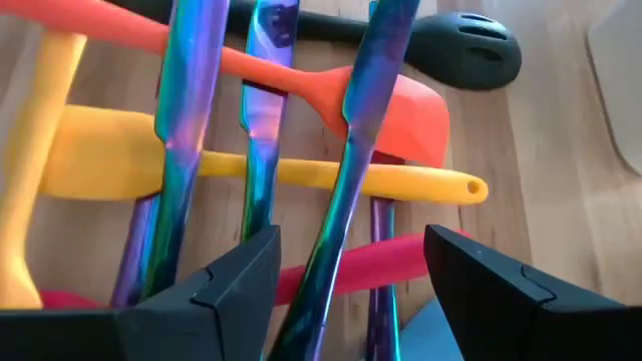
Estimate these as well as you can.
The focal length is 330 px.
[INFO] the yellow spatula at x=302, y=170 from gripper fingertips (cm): 4.6
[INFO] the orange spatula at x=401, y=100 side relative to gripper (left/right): right
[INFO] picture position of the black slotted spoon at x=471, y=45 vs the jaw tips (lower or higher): higher
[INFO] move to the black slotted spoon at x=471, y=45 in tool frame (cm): right: 7.7 / up: 6.3 / forward: 11.6
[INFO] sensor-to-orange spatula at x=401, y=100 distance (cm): 14.8
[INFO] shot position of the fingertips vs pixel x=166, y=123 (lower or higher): lower
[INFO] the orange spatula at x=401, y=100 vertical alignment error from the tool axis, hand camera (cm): up: 3.8
